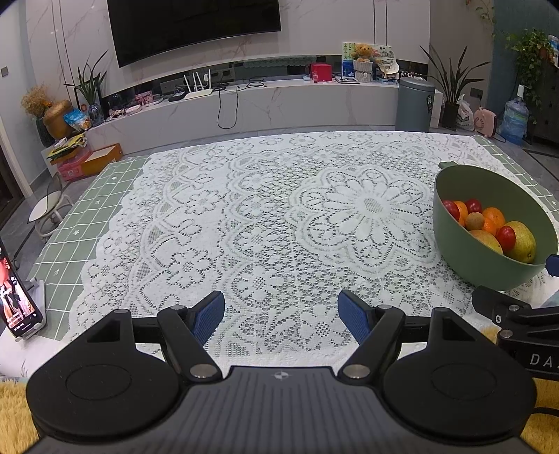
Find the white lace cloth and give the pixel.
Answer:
(279, 217)

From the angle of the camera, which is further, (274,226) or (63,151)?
(63,151)

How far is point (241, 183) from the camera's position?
1.472 feet

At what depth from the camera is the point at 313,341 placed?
23.5 cm

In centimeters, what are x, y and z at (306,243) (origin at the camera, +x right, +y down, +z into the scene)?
(3.3, 1.3, 33.1)

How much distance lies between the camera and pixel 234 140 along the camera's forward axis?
1.960ft

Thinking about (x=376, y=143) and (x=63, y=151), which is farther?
(x=63, y=151)

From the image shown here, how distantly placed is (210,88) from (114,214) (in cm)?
156.4

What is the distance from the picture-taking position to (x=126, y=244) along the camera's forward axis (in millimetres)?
357

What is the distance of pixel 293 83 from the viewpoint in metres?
1.550

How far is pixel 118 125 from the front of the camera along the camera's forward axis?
5.100 ft

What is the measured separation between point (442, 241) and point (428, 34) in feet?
7.040

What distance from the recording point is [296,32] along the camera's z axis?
1.425 metres

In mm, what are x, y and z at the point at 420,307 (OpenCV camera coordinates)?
(152, 81, 246)

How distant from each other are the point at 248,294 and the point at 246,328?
1.64 inches

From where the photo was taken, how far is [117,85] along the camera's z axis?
5.101 ft

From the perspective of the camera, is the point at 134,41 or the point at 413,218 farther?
the point at 134,41

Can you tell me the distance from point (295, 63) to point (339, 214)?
1.773 m

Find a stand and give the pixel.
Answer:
(40, 297)
